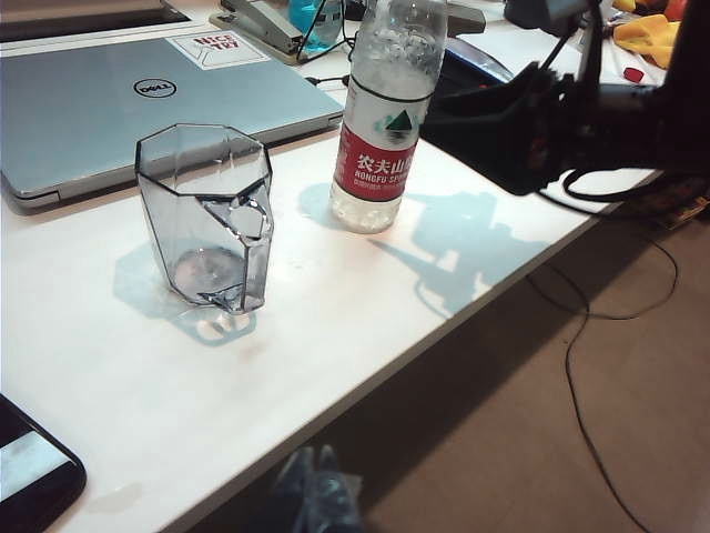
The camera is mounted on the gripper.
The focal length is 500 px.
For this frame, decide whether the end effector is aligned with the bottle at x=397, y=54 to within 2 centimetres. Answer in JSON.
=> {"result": false}
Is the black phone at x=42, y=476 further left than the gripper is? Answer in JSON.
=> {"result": true}
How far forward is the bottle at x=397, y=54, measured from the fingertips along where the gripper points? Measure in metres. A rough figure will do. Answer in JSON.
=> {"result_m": 0.30}
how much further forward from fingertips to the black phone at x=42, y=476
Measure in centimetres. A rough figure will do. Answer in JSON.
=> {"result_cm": 10}
